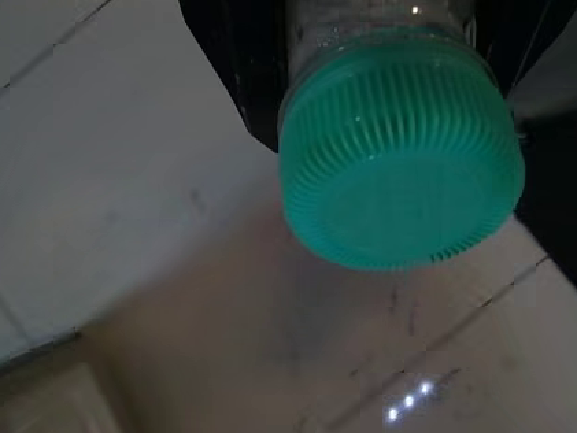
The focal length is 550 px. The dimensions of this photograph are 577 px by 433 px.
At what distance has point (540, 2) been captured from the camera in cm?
6.7

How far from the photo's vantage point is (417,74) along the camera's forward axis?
0.060 meters

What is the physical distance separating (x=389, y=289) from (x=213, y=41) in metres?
0.602

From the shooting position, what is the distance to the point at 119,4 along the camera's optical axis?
677 millimetres

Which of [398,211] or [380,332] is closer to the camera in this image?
[398,211]

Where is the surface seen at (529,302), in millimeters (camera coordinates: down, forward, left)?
(102, 631, -287)

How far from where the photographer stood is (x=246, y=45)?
74 mm

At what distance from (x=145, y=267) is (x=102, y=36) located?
293 millimetres

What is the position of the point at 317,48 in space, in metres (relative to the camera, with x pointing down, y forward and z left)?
(-0.022, 0.072, -0.004)

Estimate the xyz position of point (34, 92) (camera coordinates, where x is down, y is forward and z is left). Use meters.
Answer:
(-0.156, 0.695, 0.318)

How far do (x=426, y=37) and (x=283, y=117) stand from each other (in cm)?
2.1

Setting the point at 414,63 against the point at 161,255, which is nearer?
the point at 414,63

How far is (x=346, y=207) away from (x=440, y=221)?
1.3cm

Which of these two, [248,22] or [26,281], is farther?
[26,281]

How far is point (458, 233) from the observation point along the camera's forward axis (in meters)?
0.073

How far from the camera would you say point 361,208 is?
0.226 feet

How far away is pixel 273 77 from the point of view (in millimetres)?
77

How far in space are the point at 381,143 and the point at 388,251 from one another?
0.021 m

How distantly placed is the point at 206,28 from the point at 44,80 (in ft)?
2.302

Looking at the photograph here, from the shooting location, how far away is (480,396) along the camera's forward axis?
2.118ft

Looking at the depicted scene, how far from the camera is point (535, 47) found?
7.1 centimetres
